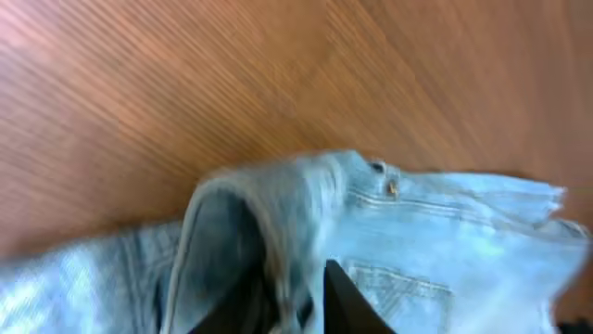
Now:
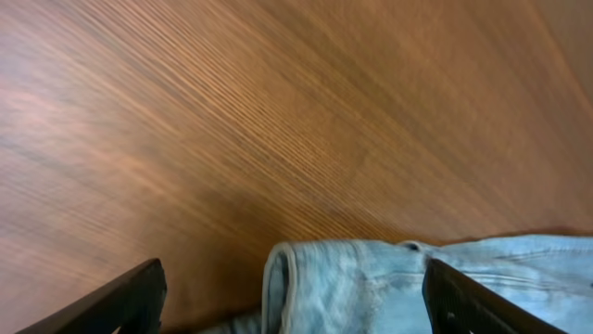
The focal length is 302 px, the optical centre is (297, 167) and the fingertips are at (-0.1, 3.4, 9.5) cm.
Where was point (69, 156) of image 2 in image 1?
out of view
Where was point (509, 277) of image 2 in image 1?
[467, 213]
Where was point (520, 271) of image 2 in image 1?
[477, 208]
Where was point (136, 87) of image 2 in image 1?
out of view
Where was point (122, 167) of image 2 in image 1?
out of view
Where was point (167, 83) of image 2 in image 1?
out of view
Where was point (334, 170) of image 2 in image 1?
[288, 61]
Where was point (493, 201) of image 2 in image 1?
[463, 135]
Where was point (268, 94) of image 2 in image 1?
out of view
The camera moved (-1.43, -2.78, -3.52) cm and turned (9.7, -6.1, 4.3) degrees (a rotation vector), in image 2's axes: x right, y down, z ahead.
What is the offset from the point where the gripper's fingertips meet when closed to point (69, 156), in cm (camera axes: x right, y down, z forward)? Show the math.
Match in image 1: out of view, so can't triangulate
Depth by eye ≈ 12.6 cm
Right of the camera = (x - centre x) * depth / focal length = (69 - 297) * 12.6 / 302 = -9.5 cm
Down from the camera = (y - centre y) * depth / focal length = (156 - 167) * 12.6 / 302 = -0.5 cm
From the fingertips = (right, down, depth) - fingertips = (-9.5, -0.5, 12.6) - (-0.1, 3.4, 9.5) = (-9.4, -3.9, 3.1) cm
Between the fingers? no
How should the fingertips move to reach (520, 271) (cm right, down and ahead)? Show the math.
Match in image 1: (477, 208)
Lens distortion: small
With the camera's turn undone = (477, 208) rotated by (-9.7, 6.1, -4.3) degrees = (537, 250)
Parallax in y = 250 - 271 = -21 px
Pixels from centre = 250 - 167 = 83 px
Depth = (focal length * move down - pixels from centre * move ahead) / parallax = (302 * (-2.78) - 83 * (-3.52)) / (-21) = (-839.56 - (-292.16)) / (-21) = -547.4 / (-21) = 26.1 cm
Right of the camera ≈ 19.6 cm
Down from the camera ≈ 9.1 cm
From the fingertips = (right, down, depth) - fingertips = (19.6, 9.1, 26.1) - (-0.1, 3.4, 9.5) = (19.7, 5.7, 16.6) cm
Between the fingers? no
